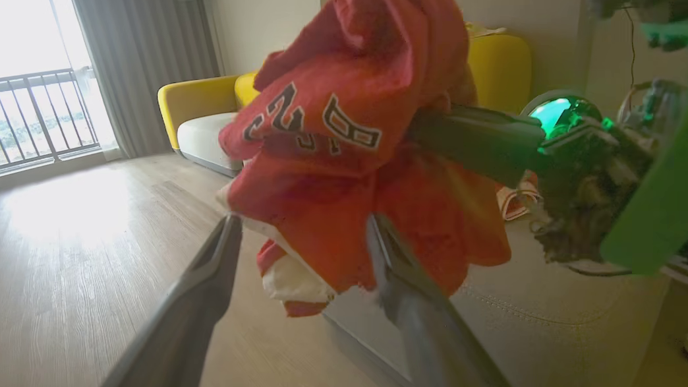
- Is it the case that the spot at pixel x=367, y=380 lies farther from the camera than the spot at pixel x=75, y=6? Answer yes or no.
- No
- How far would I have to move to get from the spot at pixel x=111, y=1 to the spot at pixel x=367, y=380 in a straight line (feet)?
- My estimate is 12.1 feet.
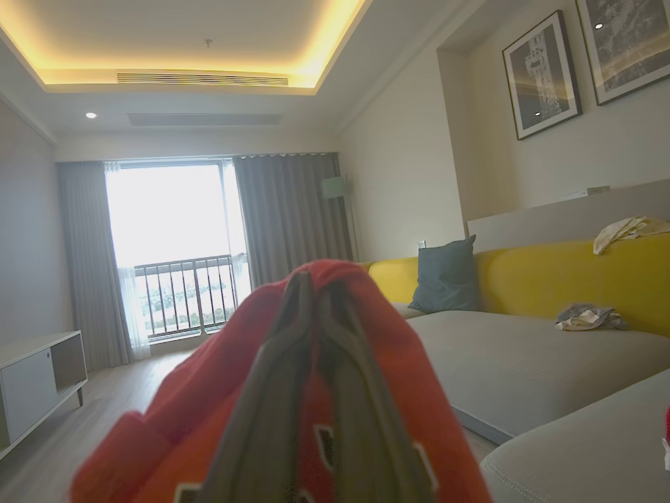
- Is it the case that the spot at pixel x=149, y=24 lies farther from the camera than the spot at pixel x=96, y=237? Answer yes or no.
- No
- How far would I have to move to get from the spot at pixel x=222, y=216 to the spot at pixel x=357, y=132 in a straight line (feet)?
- My estimate is 5.6 feet.
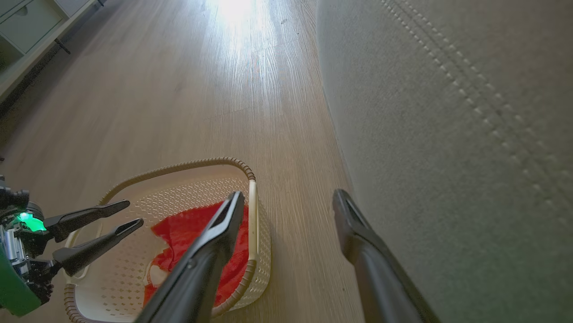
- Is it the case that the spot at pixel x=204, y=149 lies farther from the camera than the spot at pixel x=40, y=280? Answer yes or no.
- Yes
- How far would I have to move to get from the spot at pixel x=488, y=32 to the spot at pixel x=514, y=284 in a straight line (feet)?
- My estimate is 0.4 feet.
